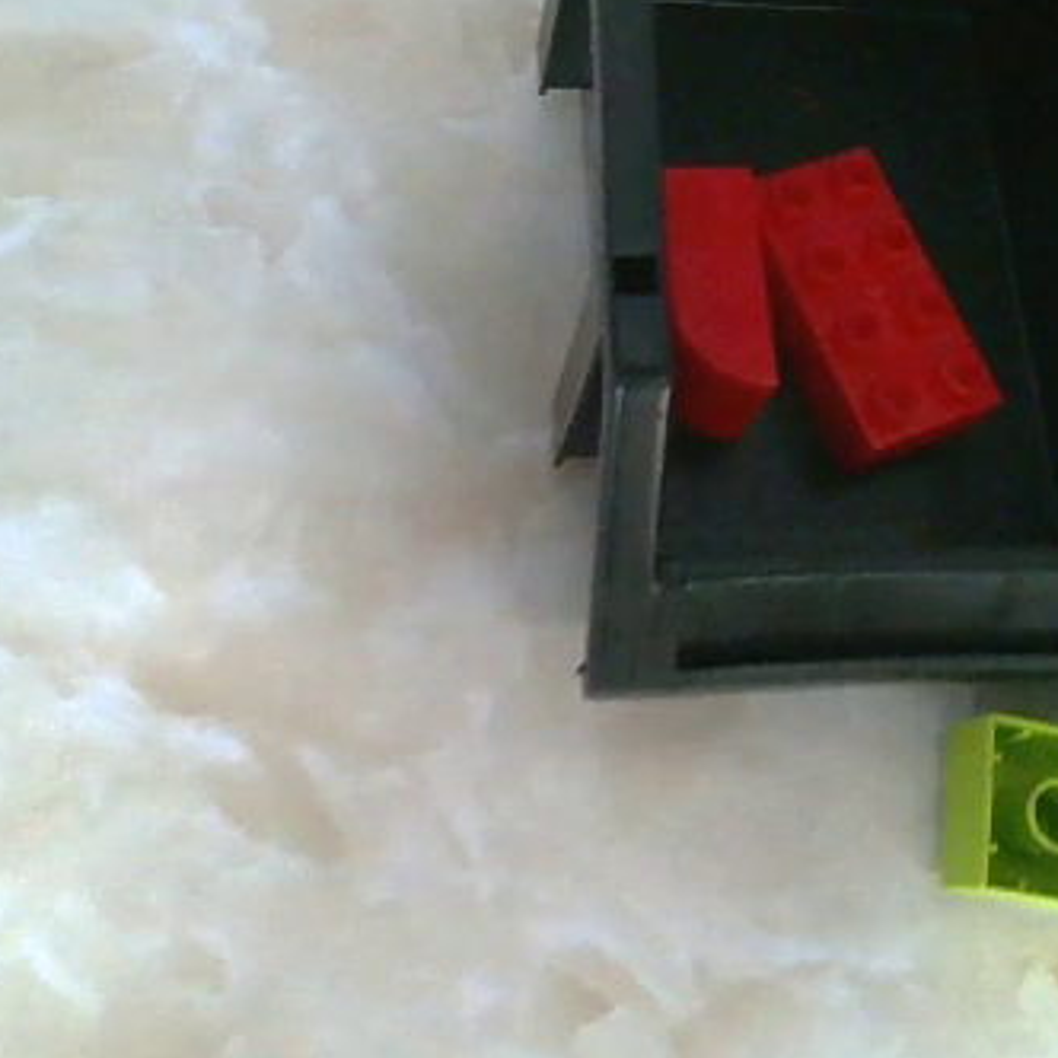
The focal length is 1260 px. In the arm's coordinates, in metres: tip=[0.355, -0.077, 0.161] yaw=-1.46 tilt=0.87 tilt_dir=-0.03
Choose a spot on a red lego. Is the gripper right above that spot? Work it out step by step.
Red lego: at (877, 336)
Spot straight below the gripper: (442, 909)
Error right in the image ≈ 0.082 m
Error up in the image ≈ 0.109 m
Image right, in the arm's axes = (cos(yaw), sin(yaw)) = (cos(-1.46), sin(-1.46)) = (0.111, -0.994)
Image up, in the arm's axes = (-sin(yaw), cos(yaw)) = (0.994, 0.111)
Move = error right × image right + error up × image up = 0.082 × (0.111, -0.994) + 0.109 × (0.994, 0.111) = (0.117, -0.069) m
Goal = tip + move = (0.355, -0.077) + (0.117, -0.069) = (0.472, -0.146) m
Distance to move = √(0.117² + (-0.069)²) = 0.136 m
Lined up (within 0.02 m)? 0.136 ≥ 0.02, so no
